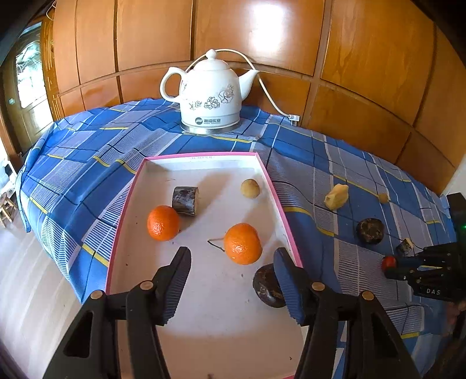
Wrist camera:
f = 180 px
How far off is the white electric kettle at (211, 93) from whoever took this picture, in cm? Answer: It's roughly 31.9 cm from the lens.
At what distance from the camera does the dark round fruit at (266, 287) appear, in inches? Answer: 5.7 in from the camera.
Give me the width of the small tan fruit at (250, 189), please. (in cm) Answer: Somewhere near 2.6 cm.
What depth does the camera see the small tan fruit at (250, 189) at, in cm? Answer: Depth: 23.7 cm.
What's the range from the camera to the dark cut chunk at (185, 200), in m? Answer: 0.200 m or so.
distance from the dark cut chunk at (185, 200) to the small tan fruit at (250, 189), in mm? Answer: Just about 87 mm.
